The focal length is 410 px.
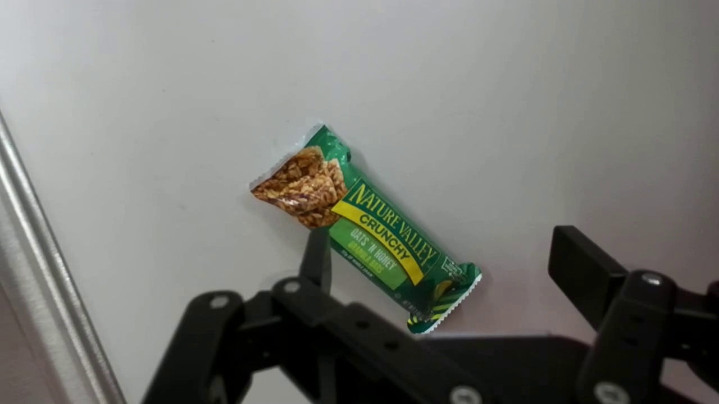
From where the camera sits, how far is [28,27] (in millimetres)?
207

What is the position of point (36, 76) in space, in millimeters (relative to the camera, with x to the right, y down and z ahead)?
(-168, -62, 211)

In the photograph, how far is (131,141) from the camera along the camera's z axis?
0.222m

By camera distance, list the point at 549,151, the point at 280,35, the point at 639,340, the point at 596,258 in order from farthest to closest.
the point at 549,151, the point at 280,35, the point at 596,258, the point at 639,340

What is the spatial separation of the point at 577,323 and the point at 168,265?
26.8 cm

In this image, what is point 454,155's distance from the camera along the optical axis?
0.818ft

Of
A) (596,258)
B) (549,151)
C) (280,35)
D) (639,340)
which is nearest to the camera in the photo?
(639,340)

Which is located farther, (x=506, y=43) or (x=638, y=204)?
(x=638, y=204)

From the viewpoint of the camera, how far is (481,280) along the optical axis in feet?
0.874

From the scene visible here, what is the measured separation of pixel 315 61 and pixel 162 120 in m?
0.090

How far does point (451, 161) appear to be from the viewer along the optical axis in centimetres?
25.0

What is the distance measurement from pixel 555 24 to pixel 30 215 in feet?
1.031

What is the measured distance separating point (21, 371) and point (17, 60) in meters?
0.173

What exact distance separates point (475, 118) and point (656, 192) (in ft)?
0.455

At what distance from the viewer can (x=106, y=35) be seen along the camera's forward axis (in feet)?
0.696

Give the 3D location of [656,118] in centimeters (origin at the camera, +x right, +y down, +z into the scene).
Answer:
(18.9, -5.1, 26.5)

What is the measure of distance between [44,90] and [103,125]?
32 mm

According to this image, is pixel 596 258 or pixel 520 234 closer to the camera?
pixel 596 258

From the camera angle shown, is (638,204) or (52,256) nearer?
(52,256)

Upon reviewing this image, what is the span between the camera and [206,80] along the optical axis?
0.223 metres

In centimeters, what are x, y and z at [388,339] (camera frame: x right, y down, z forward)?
(0.5, 2.9, 8.5)

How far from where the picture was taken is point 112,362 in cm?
24.0

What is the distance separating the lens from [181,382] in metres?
0.079
